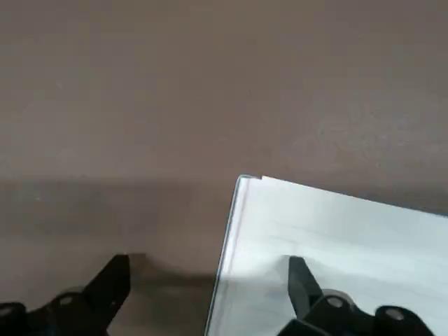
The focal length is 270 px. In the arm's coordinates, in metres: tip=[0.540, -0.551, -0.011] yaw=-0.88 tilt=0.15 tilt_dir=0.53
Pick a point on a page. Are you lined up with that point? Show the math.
Page: pixel (336, 230)
Going straight down, the gripper lands at: (210, 260)
Gap right in the picture ≈ 0.066 m
Gap up in the picture ≈ 0.020 m
Picture right, in the arm's axes = (cos(yaw), sin(yaw)) = (cos(-0.88), sin(-0.88)) = (0.637, -0.771)
Picture up, in the arm's axes = (-sin(yaw), cos(yaw)) = (0.771, 0.637)
Move = gap right × picture right + gap up × picture up = 0.066 × (0.637, -0.771) + 0.020 × (0.771, 0.637) = (0.057, -0.038) m
Target = tip + move = (0.540, -0.551) + (0.057, -0.038) = (0.597, -0.589) m
Length of the move = √(0.057² + (-0.038)²) = 0.069 m
Lined up (within 0.02 m)? 0.069 ≥ 0.02, so no
